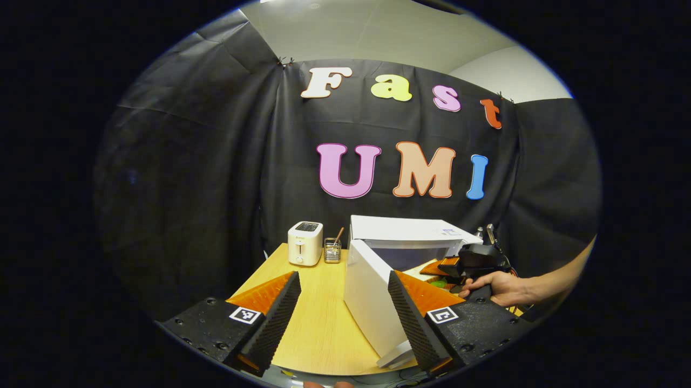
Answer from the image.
- How far is the point at (259, 139) from me, looking through this camera?
- About 74.7 cm
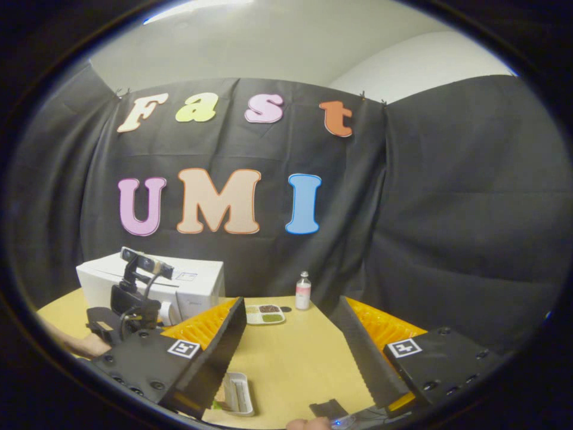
- How far is the point at (439, 125) from me, looking through this camera?
- About 65.1 cm
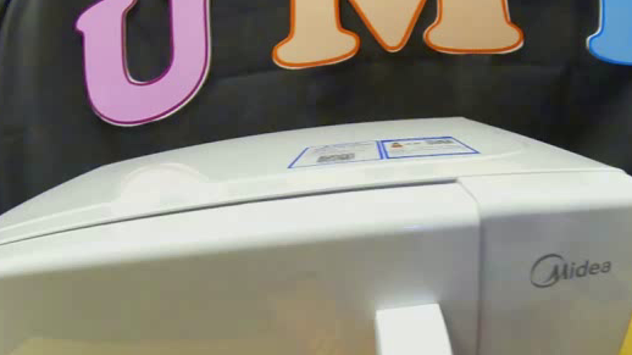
- How far is the point at (177, 277) from me, looking through this camera?
- About 11.1 cm
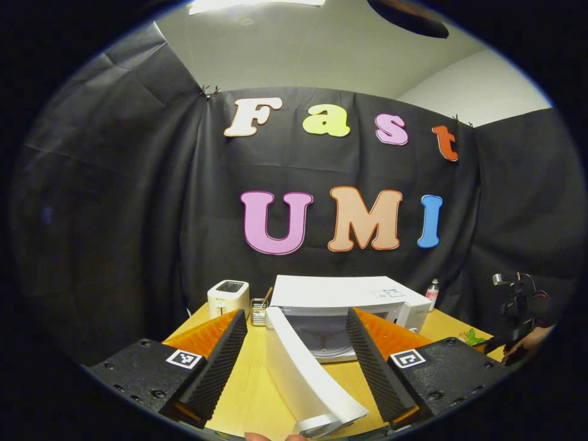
- How far is the point at (413, 246) from me, looking through this camera?
- About 84.6 cm
